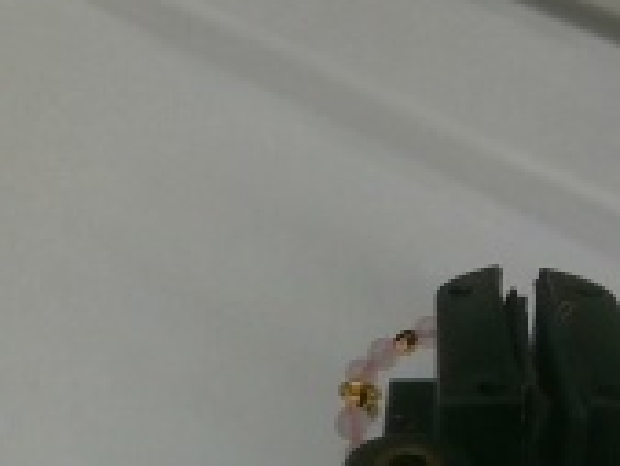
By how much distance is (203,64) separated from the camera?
0.774ft

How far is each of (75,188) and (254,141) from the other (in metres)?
0.047

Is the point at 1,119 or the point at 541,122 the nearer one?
the point at 541,122

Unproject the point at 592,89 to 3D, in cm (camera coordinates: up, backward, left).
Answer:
(4.0, -21.5, -7.8)

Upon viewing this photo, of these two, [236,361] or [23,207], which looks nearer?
[236,361]

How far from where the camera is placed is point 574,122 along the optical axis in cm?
20.9

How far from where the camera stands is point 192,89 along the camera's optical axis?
231mm

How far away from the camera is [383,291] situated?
0.188 meters

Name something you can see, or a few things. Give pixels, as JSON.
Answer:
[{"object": "bead bracelet", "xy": [372, 383]}]

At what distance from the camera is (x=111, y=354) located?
188mm

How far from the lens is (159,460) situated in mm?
173

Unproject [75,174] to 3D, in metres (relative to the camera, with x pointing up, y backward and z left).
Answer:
(0.015, -0.219, 0.059)

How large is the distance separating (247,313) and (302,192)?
0.036 m

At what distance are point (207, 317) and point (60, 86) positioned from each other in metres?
0.087

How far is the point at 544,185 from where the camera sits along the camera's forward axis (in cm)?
19.9

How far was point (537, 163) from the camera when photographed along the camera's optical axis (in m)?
0.203

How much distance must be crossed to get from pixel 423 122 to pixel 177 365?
90mm

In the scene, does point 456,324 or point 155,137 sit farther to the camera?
point 155,137
